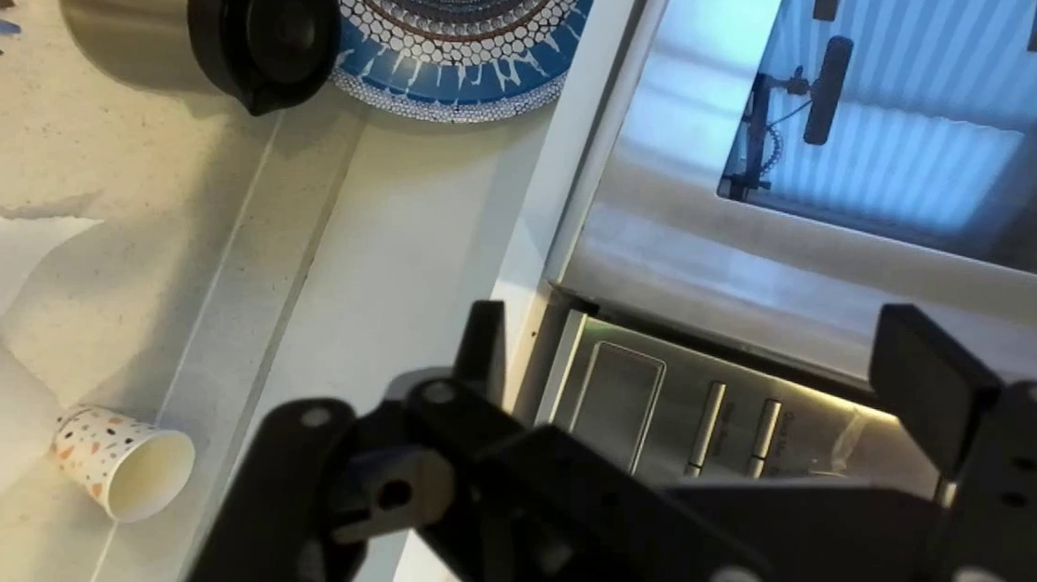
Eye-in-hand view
Q: From the camera's point of view, which is nearer: the paper cup or the door?
[A] the door
[B] the paper cup
A: A
Q: Planning a pinch grasp on the paper cup: how wide is it?
[A] 8.2 cm
[B] 4.7 cm
A: A
